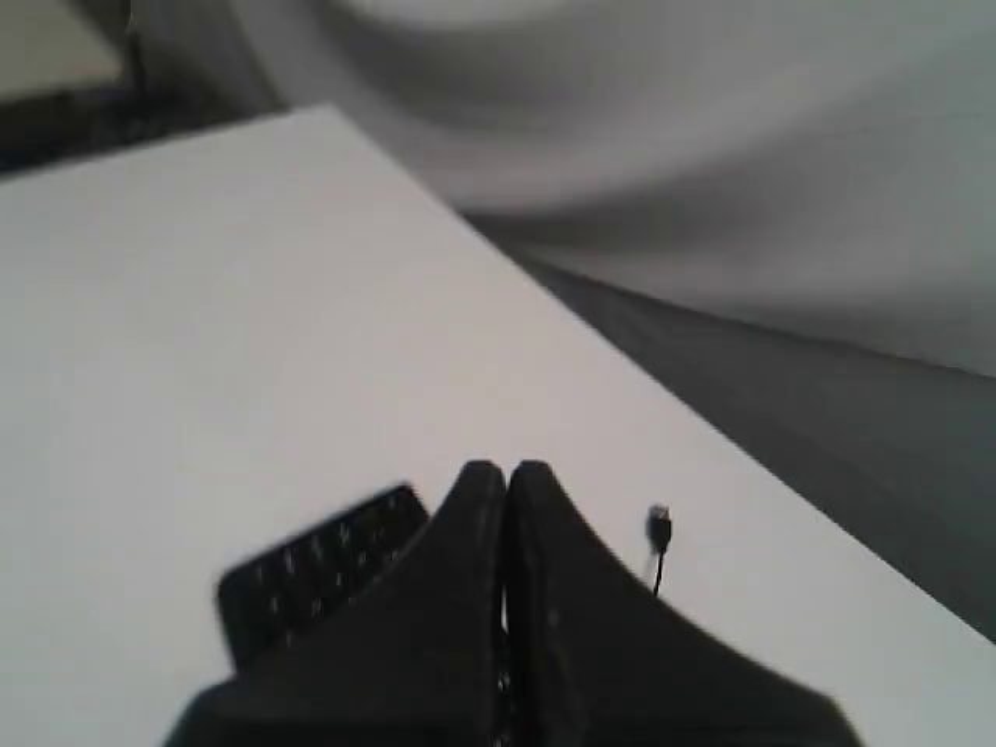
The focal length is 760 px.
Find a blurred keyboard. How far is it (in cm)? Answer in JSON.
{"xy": [319, 568], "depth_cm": 50.1}
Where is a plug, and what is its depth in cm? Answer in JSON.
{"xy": [662, 528], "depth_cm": 55.2}
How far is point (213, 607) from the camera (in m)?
0.487
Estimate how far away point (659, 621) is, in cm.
7.2
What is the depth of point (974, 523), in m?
0.713
